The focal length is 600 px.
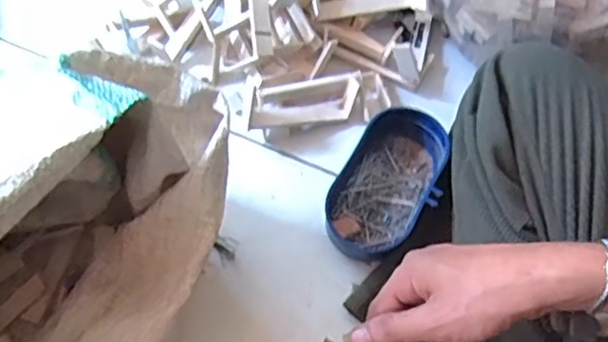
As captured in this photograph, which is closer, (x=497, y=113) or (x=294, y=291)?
(x=497, y=113)

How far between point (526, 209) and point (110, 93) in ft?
1.060

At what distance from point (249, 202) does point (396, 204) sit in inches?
5.61

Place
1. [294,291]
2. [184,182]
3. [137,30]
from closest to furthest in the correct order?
[184,182] < [294,291] < [137,30]

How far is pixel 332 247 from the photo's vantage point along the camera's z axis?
57.1 centimetres

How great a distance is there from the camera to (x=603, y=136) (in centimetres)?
47.7

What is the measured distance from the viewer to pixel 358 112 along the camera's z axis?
64.2cm

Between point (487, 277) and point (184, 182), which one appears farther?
point (184, 182)

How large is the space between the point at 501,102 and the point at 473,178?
6.8cm

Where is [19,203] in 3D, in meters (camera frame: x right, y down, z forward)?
(-0.141, 0.016, 0.297)

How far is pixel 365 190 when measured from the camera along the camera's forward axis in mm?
589

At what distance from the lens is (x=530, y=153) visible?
48.3cm

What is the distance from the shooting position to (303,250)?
0.572 m

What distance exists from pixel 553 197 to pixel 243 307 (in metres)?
0.280

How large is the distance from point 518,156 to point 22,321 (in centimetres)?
43.4

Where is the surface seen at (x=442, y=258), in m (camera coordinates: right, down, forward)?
(0.090, 0.057, 0.393)

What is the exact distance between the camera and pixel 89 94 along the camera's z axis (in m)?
0.333

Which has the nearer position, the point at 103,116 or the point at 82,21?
the point at 103,116

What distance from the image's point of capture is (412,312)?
0.394 metres

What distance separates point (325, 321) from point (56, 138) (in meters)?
0.316

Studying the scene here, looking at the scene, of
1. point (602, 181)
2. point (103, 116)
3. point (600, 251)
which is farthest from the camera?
point (602, 181)

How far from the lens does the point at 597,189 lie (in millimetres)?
459

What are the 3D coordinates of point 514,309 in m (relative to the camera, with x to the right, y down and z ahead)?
(0.126, 0.083, 0.360)
